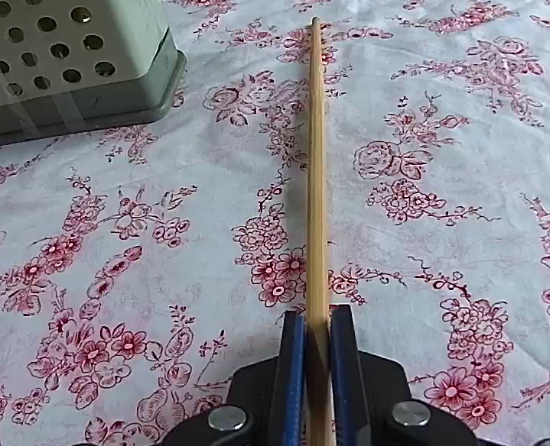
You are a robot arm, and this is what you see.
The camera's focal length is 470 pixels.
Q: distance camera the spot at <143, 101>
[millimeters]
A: 206 mm
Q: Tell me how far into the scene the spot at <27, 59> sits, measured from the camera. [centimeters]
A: 18.7 cm
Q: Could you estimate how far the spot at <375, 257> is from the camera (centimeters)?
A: 14.4 cm
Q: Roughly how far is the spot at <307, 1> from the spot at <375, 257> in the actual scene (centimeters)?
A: 18.7 cm
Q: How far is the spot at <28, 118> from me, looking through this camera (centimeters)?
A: 21.4 cm
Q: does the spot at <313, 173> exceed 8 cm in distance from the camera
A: yes
